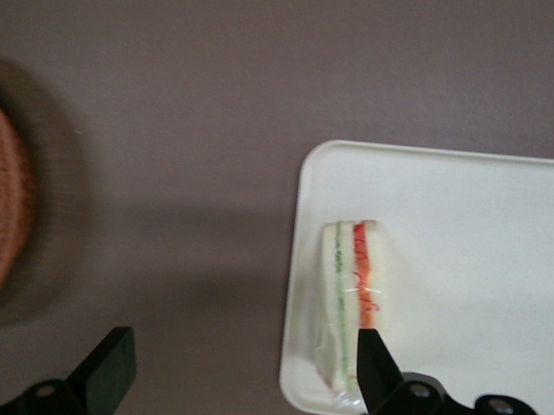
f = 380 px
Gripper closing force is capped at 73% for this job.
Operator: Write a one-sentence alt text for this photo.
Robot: A wrapped sandwich with red and green fillings lies on a white tray, with two black gripper fingers at the bottom of the view.
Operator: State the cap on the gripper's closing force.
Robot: 73%
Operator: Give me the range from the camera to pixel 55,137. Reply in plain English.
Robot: Close to 380 mm.
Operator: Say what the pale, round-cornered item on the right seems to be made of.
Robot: Smooth, hard plastic
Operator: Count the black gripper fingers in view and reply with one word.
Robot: Two
